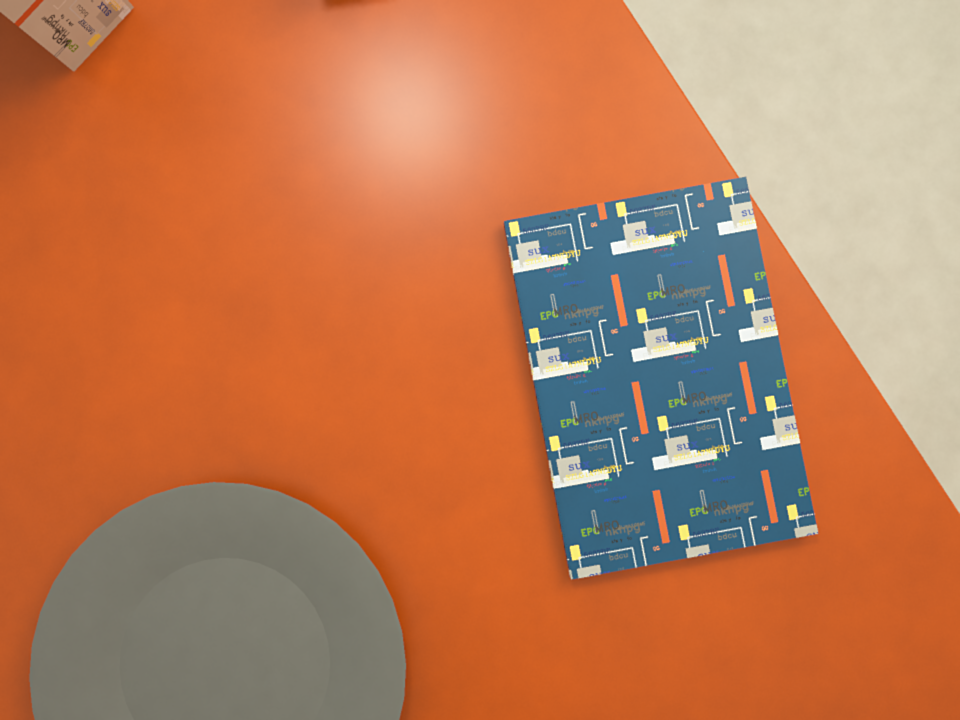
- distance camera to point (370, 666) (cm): 56.6
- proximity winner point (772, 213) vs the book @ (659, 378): book @ (659, 378)
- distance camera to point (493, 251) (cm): 59.3
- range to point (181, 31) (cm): 60.1
